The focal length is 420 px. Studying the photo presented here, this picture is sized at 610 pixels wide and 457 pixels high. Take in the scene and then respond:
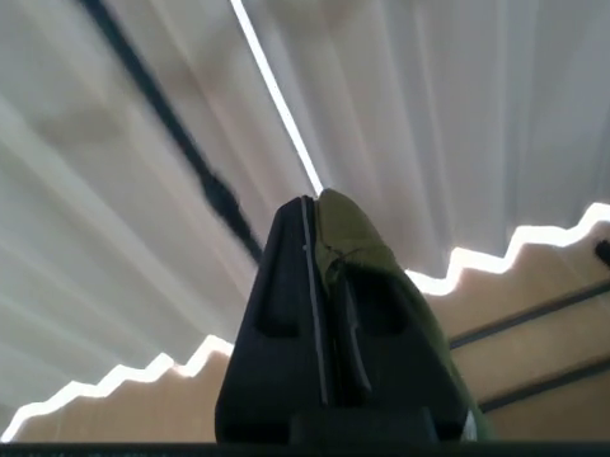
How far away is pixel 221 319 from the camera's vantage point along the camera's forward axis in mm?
1201

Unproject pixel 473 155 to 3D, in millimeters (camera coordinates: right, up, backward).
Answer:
(366, 161, -924)

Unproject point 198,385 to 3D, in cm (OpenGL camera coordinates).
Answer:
(-33.5, -49.1, -127.0)

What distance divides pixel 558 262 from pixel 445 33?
0.757m

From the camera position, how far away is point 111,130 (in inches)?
28.20

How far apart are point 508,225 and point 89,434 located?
1416 millimetres

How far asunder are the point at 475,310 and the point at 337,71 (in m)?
0.767

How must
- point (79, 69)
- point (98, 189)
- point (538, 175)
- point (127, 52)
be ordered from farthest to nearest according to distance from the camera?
1. point (538, 175)
2. point (98, 189)
3. point (79, 69)
4. point (127, 52)

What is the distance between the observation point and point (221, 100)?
71.9 centimetres

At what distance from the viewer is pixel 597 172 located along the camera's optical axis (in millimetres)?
1029

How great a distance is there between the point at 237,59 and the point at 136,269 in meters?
0.586

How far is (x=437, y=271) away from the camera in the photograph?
118.7 cm

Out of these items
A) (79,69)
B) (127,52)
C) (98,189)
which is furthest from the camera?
(98,189)

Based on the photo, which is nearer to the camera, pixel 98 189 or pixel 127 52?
pixel 127 52

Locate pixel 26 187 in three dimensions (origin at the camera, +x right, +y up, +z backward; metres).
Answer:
(-0.536, 0.079, -0.756)

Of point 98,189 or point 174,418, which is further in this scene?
point 174,418

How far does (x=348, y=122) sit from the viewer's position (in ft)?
2.665

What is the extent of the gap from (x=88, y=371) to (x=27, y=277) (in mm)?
500

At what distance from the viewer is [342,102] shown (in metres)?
0.777

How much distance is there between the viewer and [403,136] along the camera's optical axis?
834 mm

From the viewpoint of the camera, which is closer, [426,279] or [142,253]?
[142,253]

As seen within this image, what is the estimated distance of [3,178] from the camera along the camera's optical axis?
0.732m

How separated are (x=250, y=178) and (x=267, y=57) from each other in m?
0.266
